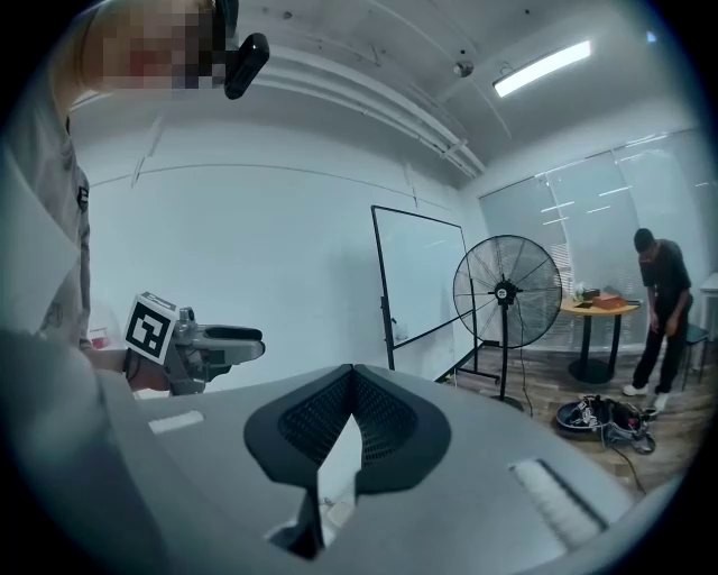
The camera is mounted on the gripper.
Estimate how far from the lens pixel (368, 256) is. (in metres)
around 1.307 m
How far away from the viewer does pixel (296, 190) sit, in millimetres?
around 1080 mm
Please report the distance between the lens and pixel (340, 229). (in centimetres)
around 121.7 cm
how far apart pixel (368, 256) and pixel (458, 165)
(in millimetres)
around 1989 mm
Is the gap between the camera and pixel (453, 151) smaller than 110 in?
yes
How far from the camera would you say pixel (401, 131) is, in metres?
around 1.868 m
